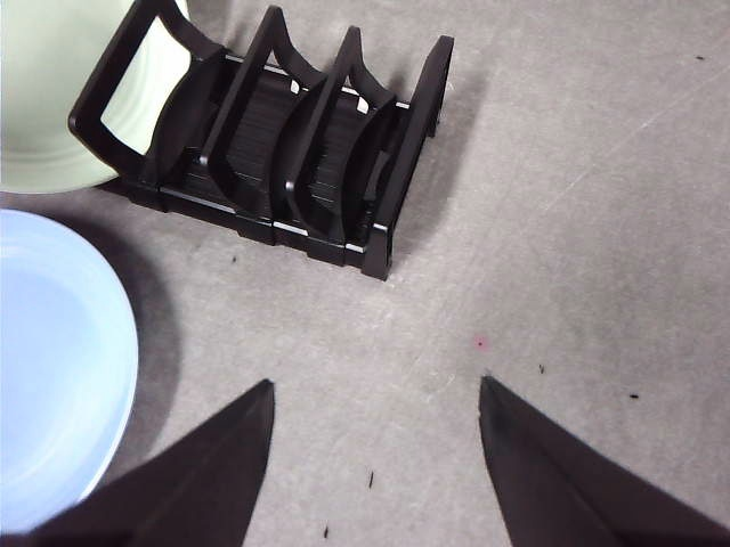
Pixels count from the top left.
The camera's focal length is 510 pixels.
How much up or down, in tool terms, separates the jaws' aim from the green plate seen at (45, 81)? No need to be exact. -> up: 7 centimetres
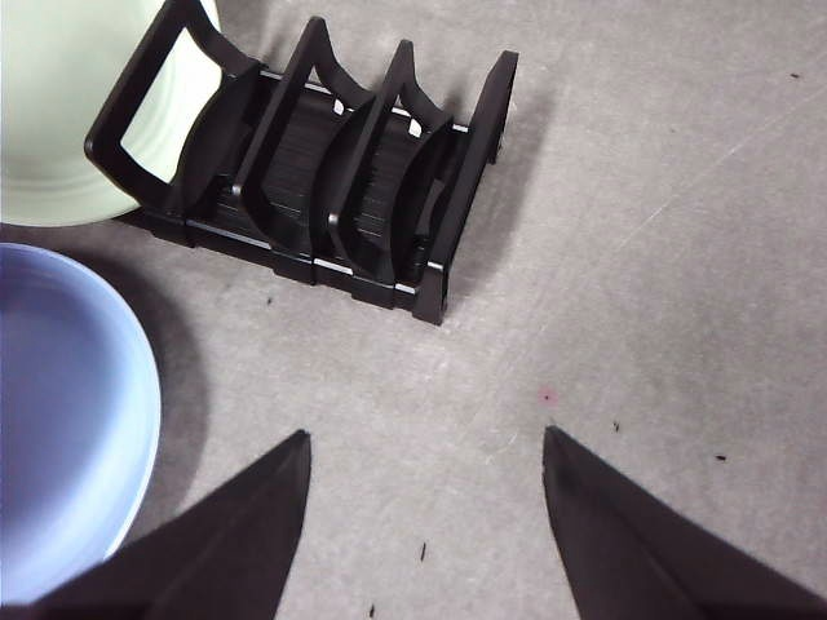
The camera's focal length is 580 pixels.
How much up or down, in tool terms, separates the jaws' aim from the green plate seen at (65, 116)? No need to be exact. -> up: 5 centimetres
